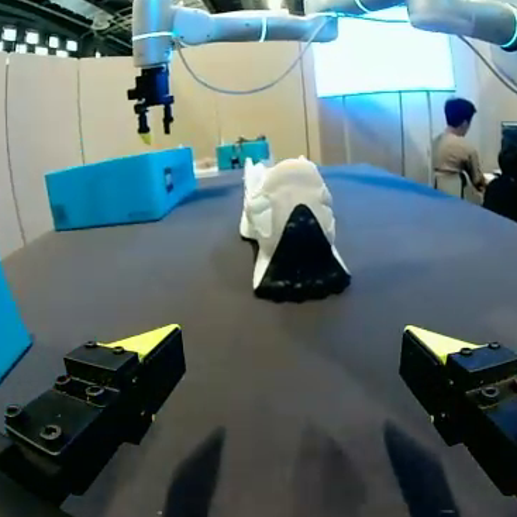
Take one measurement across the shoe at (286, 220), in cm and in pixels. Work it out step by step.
True size ≈ 12.1 cm
Opposite edges: (274, 166), (305, 299)
Size in pixels = sqrt((305 - 274)^2 + (299 - 166)^2) = 137 px
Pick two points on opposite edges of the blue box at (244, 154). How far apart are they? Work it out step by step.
True size ≈ 34.7 cm
Opposite edges: (218, 158), (269, 151)
Size in pixels = sqrt((269 - 218)^2 + (158 - 151)^2) = 51 px
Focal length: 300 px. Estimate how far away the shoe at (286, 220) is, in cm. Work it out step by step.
Distance from the camera = focal length * true size / size in pixels = 300 * 12.1 / 137 = 26.5 cm
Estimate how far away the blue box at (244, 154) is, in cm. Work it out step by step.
Distance from the camera = focal length * true size / size in pixels = 300 * 34.7 / 51 = 204.1 cm
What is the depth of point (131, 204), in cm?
55.5
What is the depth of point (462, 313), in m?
0.213
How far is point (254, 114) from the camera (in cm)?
252.2
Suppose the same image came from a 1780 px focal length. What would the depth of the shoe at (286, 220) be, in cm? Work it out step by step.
Distance from the camera = focal length * true size / size in pixels = 1780 * 12.1 / 137 = 157.2 cm
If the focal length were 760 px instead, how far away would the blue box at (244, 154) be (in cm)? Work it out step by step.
Distance from the camera = focal length * true size / size in pixels = 760 * 34.7 / 51 = 517.1 cm
